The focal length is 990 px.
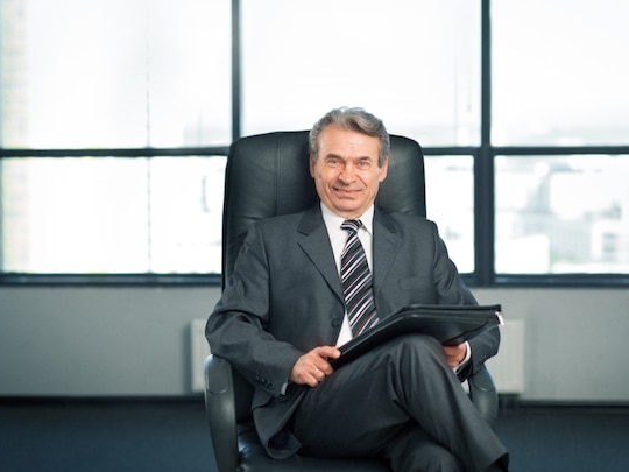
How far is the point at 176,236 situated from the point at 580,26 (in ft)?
6.65

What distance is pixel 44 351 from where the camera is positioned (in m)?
4.47

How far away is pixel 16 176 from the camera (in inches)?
179

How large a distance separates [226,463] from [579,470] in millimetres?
1827

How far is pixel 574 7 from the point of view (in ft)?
14.2

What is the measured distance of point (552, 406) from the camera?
4.34 m

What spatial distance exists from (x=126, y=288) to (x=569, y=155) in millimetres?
2052

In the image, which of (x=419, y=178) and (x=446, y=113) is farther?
(x=446, y=113)

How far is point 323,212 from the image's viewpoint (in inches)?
106

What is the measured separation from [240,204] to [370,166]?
1.22ft

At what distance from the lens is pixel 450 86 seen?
4408 millimetres

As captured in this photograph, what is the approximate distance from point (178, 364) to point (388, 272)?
2.05 meters

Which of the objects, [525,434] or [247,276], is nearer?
[247,276]

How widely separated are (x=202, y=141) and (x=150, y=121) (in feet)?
0.82

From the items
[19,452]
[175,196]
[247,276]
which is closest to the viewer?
[247,276]

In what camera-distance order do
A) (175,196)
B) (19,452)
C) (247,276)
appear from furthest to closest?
(175,196) → (19,452) → (247,276)

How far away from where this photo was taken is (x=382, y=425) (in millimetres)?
2146

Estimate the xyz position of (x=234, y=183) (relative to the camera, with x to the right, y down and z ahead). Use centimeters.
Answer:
(-22, -14, 269)

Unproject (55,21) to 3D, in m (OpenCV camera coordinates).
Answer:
(-1.18, -0.98, 4.51)

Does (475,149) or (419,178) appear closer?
(419,178)

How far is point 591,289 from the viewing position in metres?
4.27

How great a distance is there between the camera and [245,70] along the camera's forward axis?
4.48 m

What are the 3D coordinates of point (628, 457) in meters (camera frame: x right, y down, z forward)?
(1.17, 0.82, 3.65)
